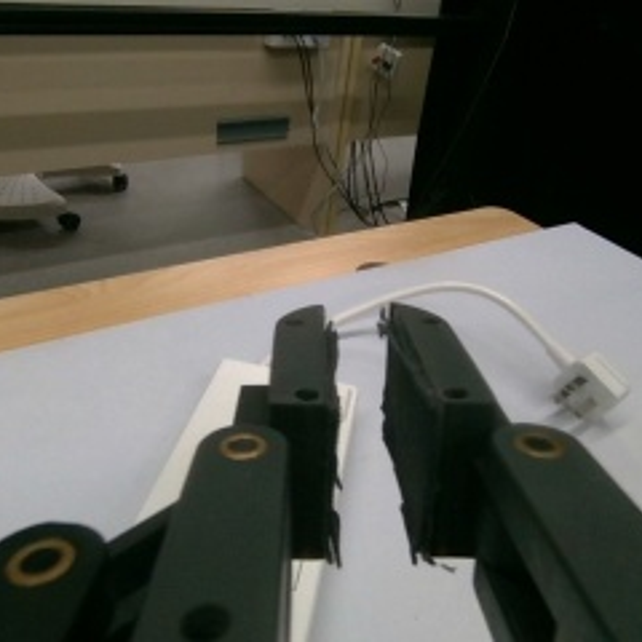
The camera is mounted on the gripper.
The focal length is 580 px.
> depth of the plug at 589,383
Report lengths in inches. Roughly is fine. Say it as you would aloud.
Fourteen inches.
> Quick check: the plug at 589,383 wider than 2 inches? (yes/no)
No.
